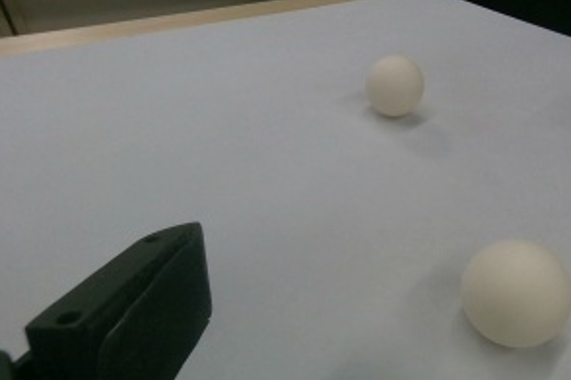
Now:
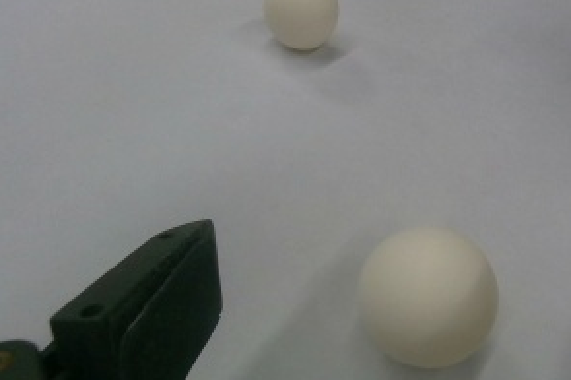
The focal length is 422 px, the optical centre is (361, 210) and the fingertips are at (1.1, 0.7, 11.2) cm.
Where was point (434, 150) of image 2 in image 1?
[507, 194]
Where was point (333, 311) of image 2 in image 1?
[433, 307]
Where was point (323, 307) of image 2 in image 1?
[425, 304]
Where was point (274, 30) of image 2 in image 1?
[372, 100]
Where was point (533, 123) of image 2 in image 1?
out of view
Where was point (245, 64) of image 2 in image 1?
[348, 126]
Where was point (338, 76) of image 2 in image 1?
[423, 137]
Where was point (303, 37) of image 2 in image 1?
[396, 106]
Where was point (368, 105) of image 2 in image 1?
[449, 160]
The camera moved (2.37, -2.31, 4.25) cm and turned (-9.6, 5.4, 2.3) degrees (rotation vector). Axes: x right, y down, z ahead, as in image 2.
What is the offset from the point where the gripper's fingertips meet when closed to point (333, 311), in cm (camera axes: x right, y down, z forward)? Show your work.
Same point in image 1: (433, 307)
Lens distortion: small
Without the rotation = (433, 307) rotated by (9.6, -5.4, -2.3) degrees = (394, 232)
Shift in y = 232 - 311 = -79 px
Pixels from centre = 232 - 210 = 22 px
Depth = (focal length * move down - pixels from centre * move ahead) / shift = (422 * (-2.31) - 22 * 4.25) / (-79) = (-974.82 - 93.5) / (-79) = -1068.32 / (-79) = 13.5 cm
Right of the camera = (x - centre x) * depth / focal length = (333 - 361) * 13.5 / 422 = -0.9 cm
Down from the camera = (y - centre y) * depth / focal length = (311 - 210) * 13.5 / 422 = 3.2 cm
From the fingertips = (right, down, depth) - fingertips = (-0.9, 3.2, 13.5) - (1.1, 0.7, 11.2) = (-2.0, 2.5, 2.3) cm
Between the fingers? no
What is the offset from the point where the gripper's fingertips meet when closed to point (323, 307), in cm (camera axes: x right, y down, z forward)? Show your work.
Same point in image 1: (425, 304)
Lens distortion: small
Without the rotation = (425, 304) rotated by (9.6, -5.4, -2.3) degrees = (386, 229)
Shift in y = 229 - 307 = -78 px
Pixels from centre = 229 - 210 = 19 px
Depth = (focal length * move down - pixels from centre * move ahead) / shift = (422 * (-2.31) - 19 * 4.25) / (-78) = (-974.82 - 80.75) / (-78) = -1055.57 / (-78) = 13.5 cm
Right of the camera = (x - centre x) * depth / focal length = (323 - 361) * 13.5 / 422 = -1.2 cm
Down from the camera = (y - centre y) * depth / focal length = (307 - 210) * 13.5 / 422 = 3.1 cm
From the fingertips = (right, down, depth) - fingertips = (-1.2, 3.1, 13.5) - (1.1, 0.7, 11.2) = (-2.3, 2.4, 2.3) cm
Between the fingers? no
